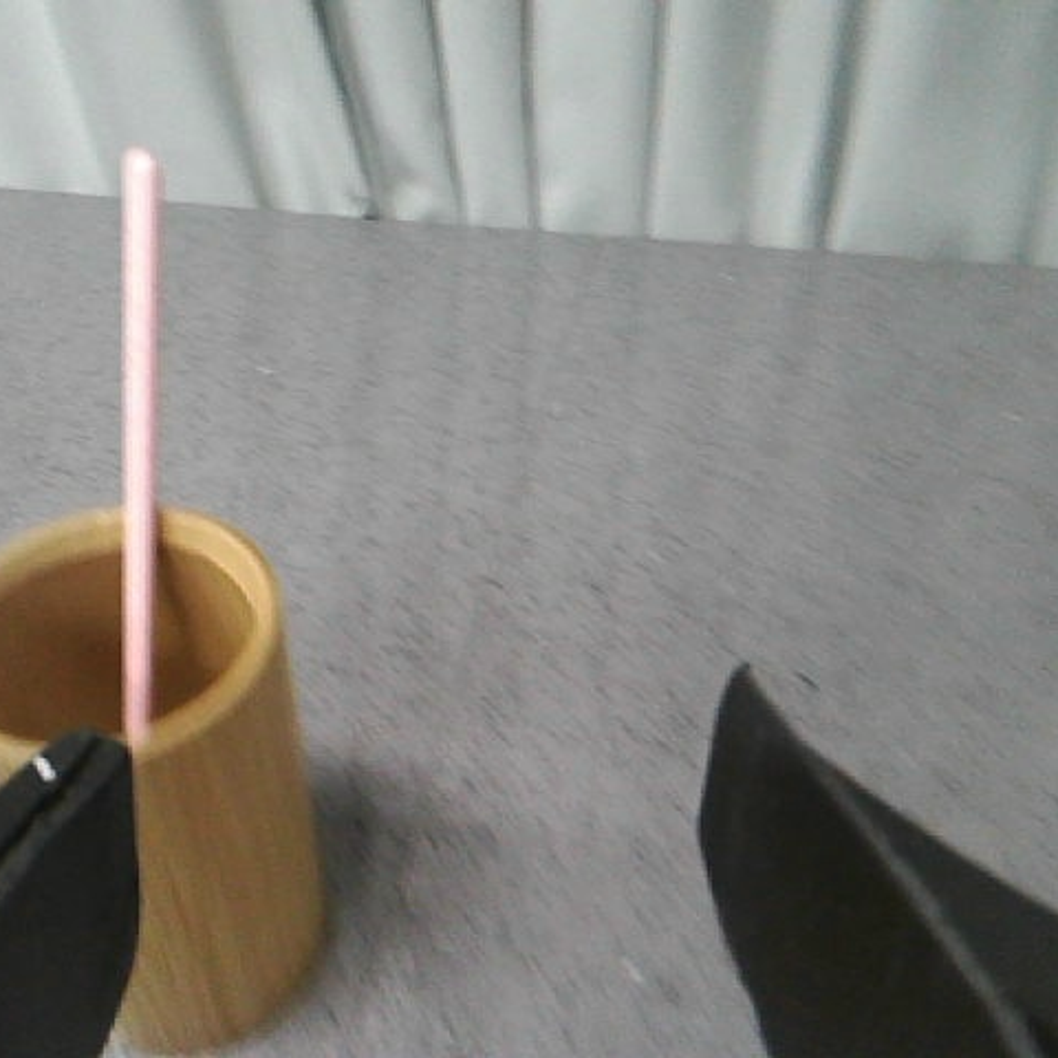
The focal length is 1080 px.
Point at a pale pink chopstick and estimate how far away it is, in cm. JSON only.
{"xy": [139, 166], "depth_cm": 25.9}
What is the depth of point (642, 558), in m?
0.460
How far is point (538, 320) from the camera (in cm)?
62.2
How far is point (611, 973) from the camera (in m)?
0.318
